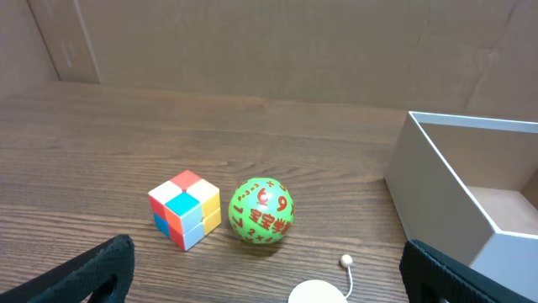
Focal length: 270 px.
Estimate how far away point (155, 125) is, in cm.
47.5
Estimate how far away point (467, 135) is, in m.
0.336
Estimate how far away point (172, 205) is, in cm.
25.1
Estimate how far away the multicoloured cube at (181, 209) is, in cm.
27.8
